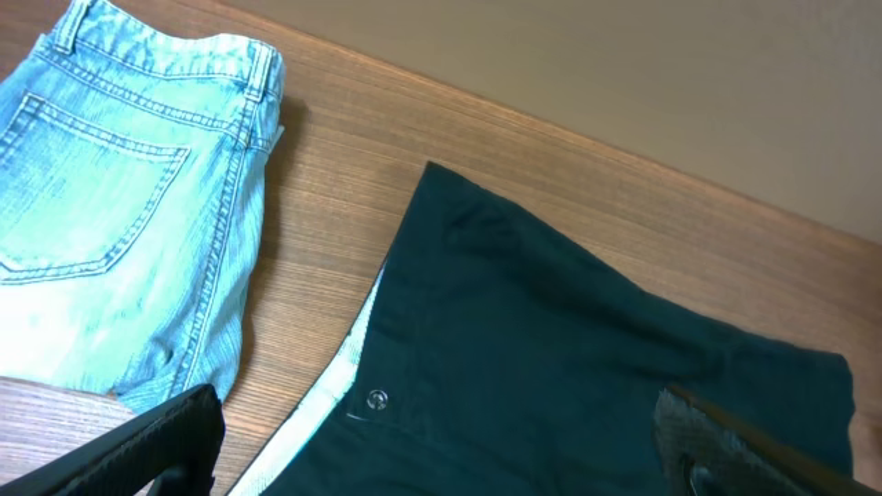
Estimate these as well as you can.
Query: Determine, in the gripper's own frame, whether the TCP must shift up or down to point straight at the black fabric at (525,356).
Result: down
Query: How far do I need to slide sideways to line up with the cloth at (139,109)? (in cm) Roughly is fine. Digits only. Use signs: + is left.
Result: +24
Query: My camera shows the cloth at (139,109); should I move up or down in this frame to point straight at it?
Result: up
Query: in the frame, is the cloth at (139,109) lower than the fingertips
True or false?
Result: false
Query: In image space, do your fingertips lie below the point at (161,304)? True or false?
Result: true
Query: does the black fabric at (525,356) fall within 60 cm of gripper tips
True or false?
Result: true
